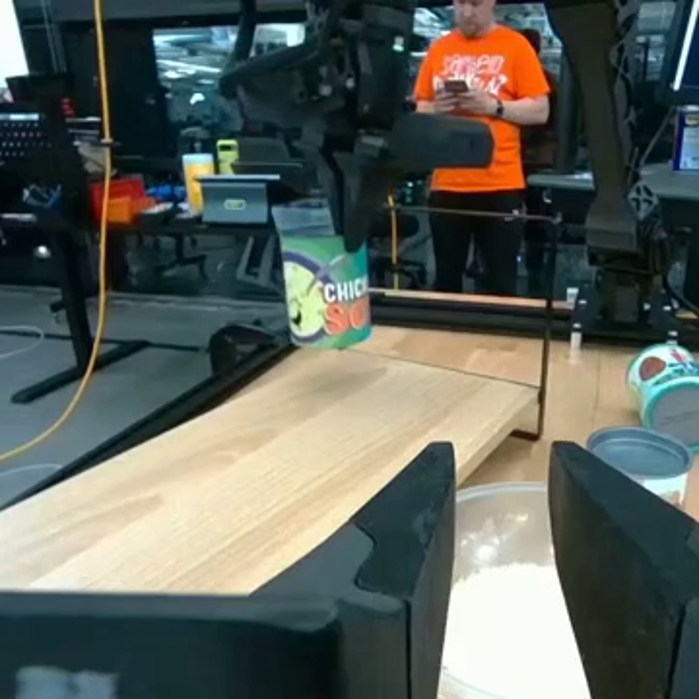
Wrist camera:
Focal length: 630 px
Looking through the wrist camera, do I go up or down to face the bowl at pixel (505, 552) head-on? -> Down
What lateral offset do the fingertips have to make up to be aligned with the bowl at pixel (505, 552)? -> 0.026 m to the right
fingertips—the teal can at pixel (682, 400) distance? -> 0.409 m
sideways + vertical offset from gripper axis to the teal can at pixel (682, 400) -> 0.173 m to the right and 0.140 m down
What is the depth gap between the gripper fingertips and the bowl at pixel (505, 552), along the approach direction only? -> 0.205 m
